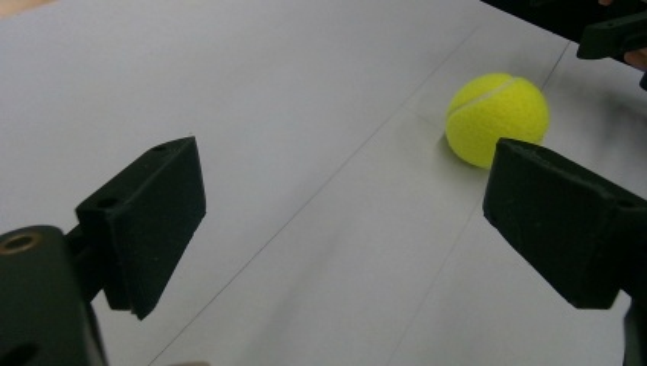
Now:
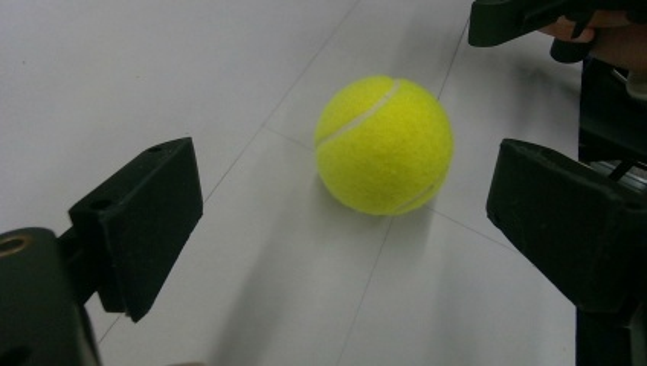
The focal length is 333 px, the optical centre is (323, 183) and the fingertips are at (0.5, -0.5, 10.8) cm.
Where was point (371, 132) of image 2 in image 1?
[496, 102]
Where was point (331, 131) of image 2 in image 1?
[466, 102]
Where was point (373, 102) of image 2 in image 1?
[498, 85]
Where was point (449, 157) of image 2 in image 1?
[545, 128]
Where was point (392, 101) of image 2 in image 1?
[512, 85]
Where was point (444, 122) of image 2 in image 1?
[546, 104]
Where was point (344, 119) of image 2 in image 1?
[476, 94]
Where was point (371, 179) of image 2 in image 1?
[491, 131]
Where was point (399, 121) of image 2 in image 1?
[516, 97]
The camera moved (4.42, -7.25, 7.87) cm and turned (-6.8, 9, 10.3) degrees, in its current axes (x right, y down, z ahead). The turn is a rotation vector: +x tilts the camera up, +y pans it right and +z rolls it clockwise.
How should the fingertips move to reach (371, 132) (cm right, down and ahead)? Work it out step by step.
Match in image 1: (496, 102)
Lens distortion: small
Corrected for the turn = (496, 102) rotated by (6.8, -9, -10.3) degrees = (420, 41)
Disparity in y = 41 - 132 = -91 px
Pixels from centre = 41 - 183 = -142 px
Depth = (focal length * move down - pixels from centre * move ahead) / disparity = (333 * (-7.25) - (-142) * 7.87) / (-91) = (-2414.25 - (-1117.54)) / (-91) = -1296.71 / (-91) = 14.2 cm
Right of the camera = (x - centre x) * depth / focal length = (371 - 323) * 14.2 / 333 = 2.0 cm
Down from the camera = (y - centre y) * depth / focal length = (132 - 183) * 14.2 / 333 = -2.2 cm
Offset = (right, down, depth) - fingertips = (2.0, -2.2, 14.2) - (0.5, -0.5, 10.8) = (1.5, -1.7, 3.4) cm
Would the fingertips close on that exact spot? no
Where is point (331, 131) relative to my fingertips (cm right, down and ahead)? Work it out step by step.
Match in image 1: (466, 102)
Lens distortion: small
Corrected for the turn = (466, 102) rotated by (6.8, -9, -10.3) degrees = (392, 44)
Disparity in y = 44 - 131 = -87 px
Pixels from centre = 44 - 183 = -139 px
Depth = (focal length * move down - pixels from centre * move ahead) / disparity = (333 * (-7.25) - (-139) * 7.87) / (-87) = (-2414.25 - (-1093.93)) / (-87) = -1320.32 / (-87) = 15.2 cm
Right of the camera = (x - centre x) * depth / focal length = (331 - 323) * 15.2 / 333 = 0.4 cm
Down from the camera = (y - centre y) * depth / focal length = (131 - 183) * 15.2 / 333 = -2.4 cm
Offset = (right, down, depth) - fingertips = (0.4, -2.4, 15.2) - (0.5, -0.5, 10.8) = (-0.1, -1.9, 4.4) cm
Would the fingertips close on that exact spot? no
